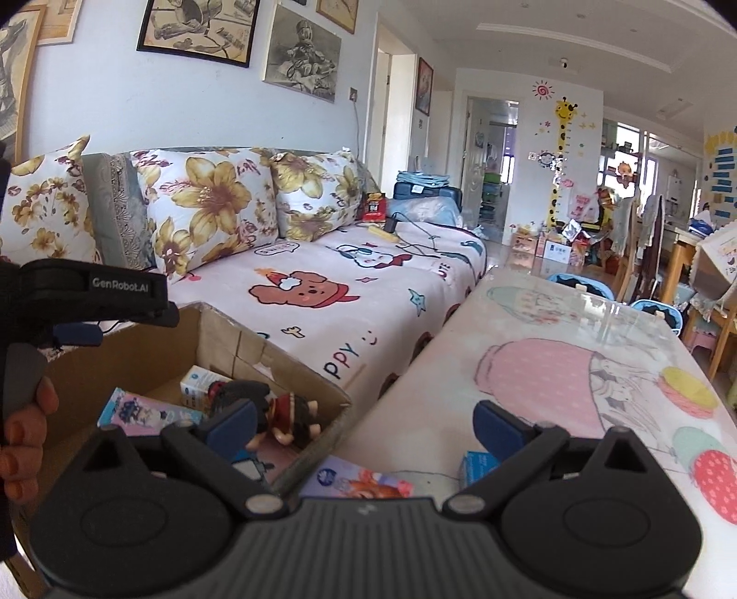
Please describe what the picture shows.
A gripper is held over a table beside an open cardboard box containing a doll-like figure and small packages, with a sofa, floral cushions and framed pictures in the room beyond.
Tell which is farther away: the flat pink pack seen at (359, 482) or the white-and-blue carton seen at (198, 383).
The white-and-blue carton.
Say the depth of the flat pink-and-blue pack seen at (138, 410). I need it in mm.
~206 mm.
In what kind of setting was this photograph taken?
A home living area
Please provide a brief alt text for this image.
A gripper near a cardboard box of small items in a brightly decorated home.
